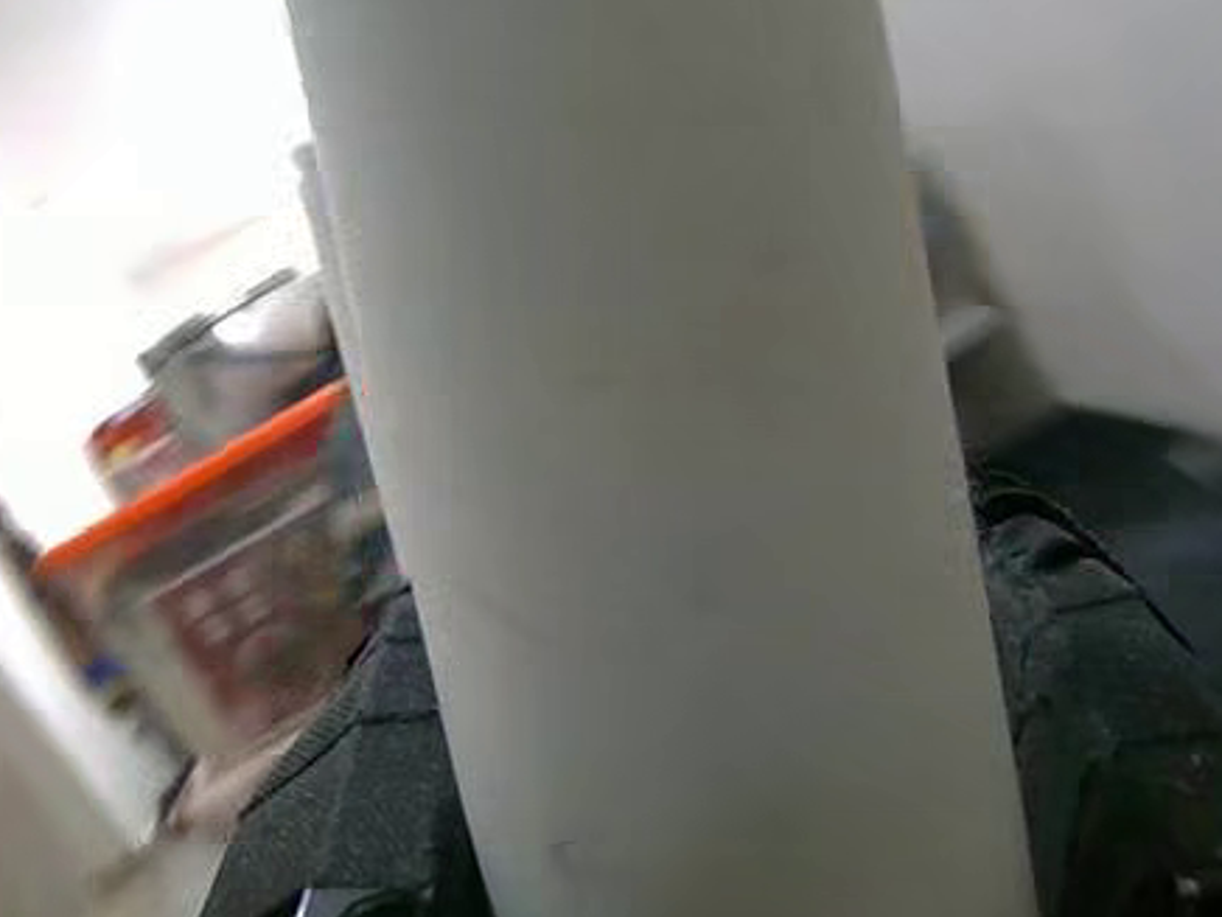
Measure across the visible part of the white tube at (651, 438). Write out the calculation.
True size ≈ 3.0 cm
Edge pixels: (382, 488), (941, 385)
Size in pixels = √((941 - 382)² + (488 - 385)²) = 568 px
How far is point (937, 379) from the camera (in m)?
0.060
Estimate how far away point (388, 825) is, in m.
0.060
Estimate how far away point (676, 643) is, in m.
0.056
